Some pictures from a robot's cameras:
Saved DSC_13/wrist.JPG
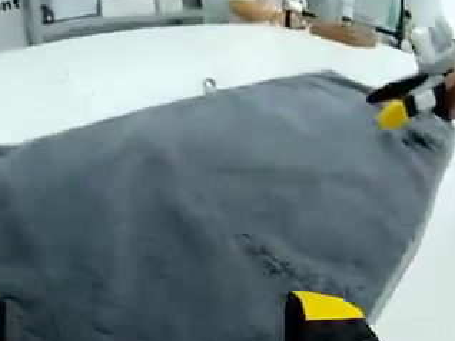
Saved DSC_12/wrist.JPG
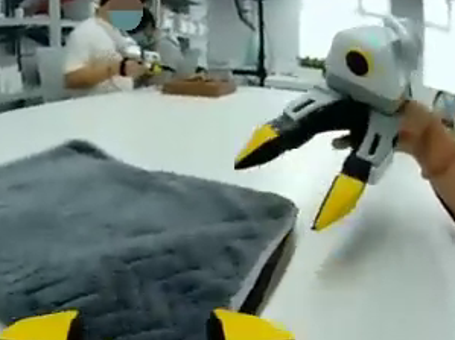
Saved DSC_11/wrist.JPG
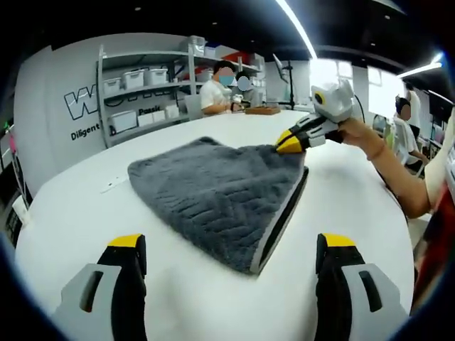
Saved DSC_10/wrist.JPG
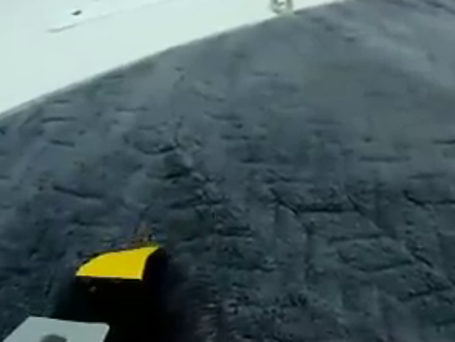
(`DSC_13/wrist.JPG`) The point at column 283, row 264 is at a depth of 19.2 centimeters.
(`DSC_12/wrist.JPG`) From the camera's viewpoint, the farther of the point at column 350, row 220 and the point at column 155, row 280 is the point at column 350, row 220.
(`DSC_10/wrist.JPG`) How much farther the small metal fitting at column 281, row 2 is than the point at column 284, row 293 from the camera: 18.2 centimeters.
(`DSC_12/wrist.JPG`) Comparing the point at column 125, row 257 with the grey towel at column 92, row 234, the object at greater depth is the grey towel at column 92, row 234.
